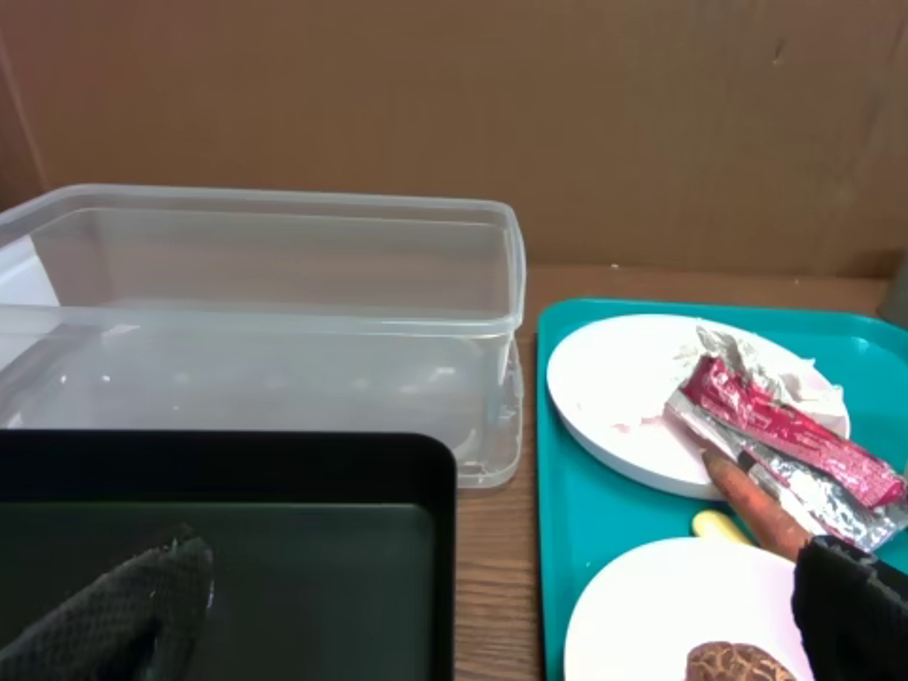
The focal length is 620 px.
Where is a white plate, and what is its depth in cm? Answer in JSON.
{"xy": [689, 593], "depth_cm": 24.2}
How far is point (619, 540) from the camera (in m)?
0.306
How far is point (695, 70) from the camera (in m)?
0.527
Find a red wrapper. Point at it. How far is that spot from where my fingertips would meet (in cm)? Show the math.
Where the fingertips would meet: at (498, 559), depth ≈ 9.5 cm
Red wrapper: at (719, 390), depth ≈ 34.8 cm
Forward = object depth - fingertip depth = 34.8 - 9.5 = 25.3 cm
Right of the fingertips ≈ 12.3 cm
Down from the fingertips ≈ -0.6 cm
Total distance = √(forward² + right² + down²) = √(25.3² + 12.3² + (-0.6)²) = 28.1 cm
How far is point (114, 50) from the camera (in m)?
0.535
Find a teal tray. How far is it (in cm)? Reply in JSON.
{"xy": [606, 513], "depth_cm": 32.1}
